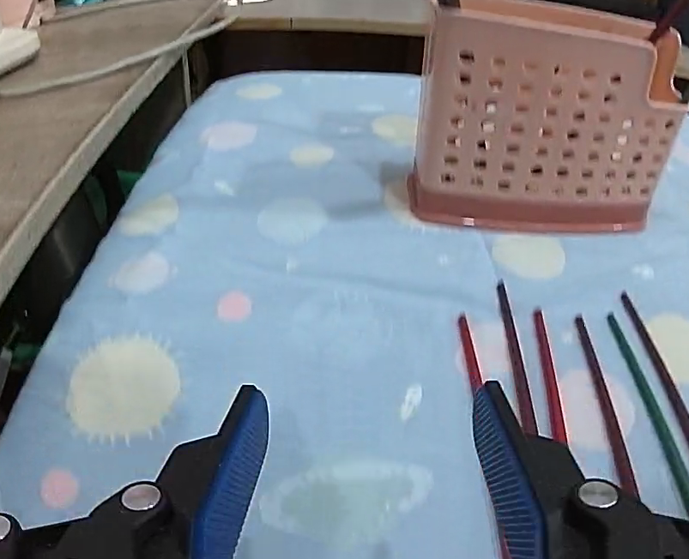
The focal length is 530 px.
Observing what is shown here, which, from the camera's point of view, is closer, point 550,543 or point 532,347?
point 550,543

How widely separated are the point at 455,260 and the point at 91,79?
12.87 inches

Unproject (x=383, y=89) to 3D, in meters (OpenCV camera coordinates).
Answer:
(0.039, -0.195, 0.517)

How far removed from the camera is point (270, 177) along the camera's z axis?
1.275 ft

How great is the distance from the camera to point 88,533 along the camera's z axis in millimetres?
68

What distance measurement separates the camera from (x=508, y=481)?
94mm

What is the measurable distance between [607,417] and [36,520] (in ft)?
0.916

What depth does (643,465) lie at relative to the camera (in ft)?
0.717

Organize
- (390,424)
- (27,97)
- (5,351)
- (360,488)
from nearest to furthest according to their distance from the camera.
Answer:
(360,488), (390,424), (27,97), (5,351)

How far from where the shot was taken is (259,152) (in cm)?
41.5

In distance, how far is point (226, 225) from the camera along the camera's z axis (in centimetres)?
34.7

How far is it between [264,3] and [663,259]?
0.593 metres

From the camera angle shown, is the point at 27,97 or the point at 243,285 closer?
the point at 243,285

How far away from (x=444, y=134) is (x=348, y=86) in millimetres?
246

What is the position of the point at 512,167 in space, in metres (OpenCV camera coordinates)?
(0.109, -0.072, 0.324)

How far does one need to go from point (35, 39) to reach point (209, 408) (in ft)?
1.358

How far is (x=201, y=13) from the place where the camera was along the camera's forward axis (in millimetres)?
522

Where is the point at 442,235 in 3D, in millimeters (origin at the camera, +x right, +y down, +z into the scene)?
(65, -29, 344)

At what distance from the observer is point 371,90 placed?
0.517m

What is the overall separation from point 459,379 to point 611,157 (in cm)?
18.7

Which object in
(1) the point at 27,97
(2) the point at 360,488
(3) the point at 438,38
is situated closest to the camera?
(2) the point at 360,488

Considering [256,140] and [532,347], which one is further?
[256,140]

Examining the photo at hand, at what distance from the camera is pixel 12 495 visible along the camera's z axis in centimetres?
19.9
